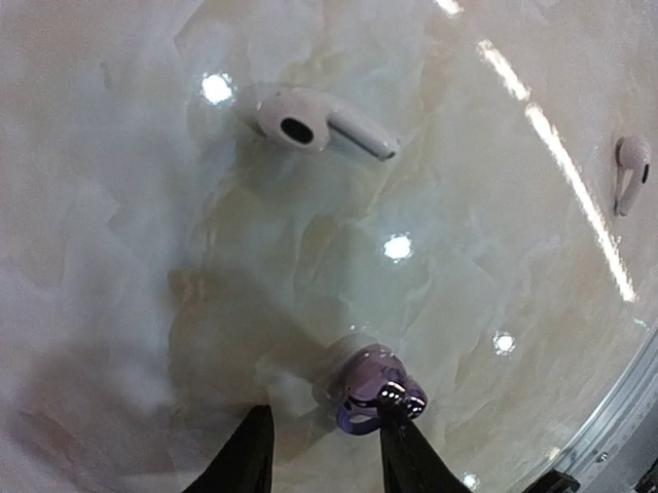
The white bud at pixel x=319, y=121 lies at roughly 6.5 cm from the camera.
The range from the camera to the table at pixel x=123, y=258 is 7.4 cm.
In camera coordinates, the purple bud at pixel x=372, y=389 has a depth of 8.8 cm.
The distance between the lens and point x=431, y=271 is 9.4 cm.
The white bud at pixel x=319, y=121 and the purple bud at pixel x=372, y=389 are 6.8 cm apart.
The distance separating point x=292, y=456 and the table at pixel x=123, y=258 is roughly 8.2 cm.
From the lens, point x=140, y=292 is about 7.7 cm away.
